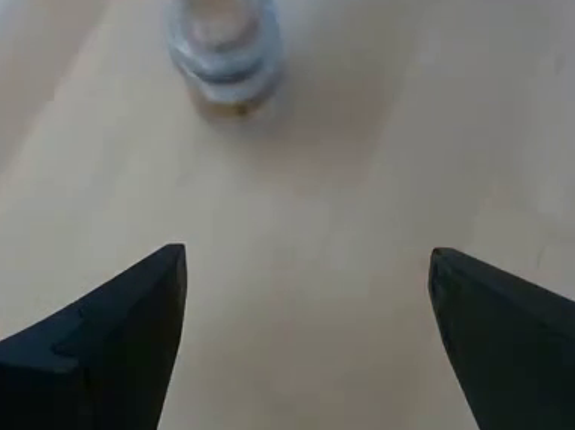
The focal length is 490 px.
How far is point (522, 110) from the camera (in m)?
0.201
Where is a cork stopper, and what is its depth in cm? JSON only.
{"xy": [219, 8], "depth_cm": 15.7}
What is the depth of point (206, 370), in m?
0.183
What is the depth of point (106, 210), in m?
0.203
